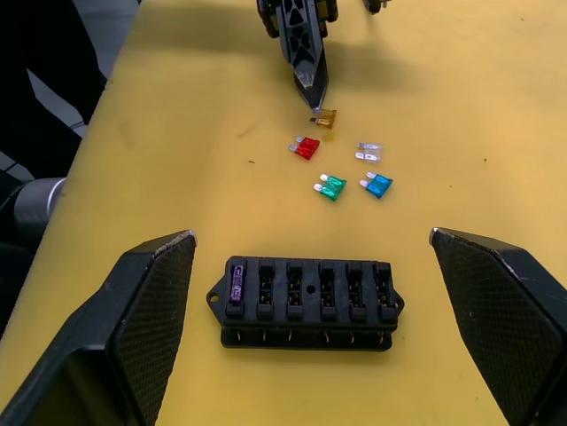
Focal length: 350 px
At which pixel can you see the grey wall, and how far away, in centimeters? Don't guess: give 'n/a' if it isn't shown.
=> n/a
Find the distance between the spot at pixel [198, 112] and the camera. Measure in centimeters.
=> 27.5 centimeters
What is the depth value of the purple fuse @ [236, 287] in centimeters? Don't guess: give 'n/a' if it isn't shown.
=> 17.6 centimeters
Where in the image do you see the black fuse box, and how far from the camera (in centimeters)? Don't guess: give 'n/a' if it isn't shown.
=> [307, 301], 17.9 centimeters
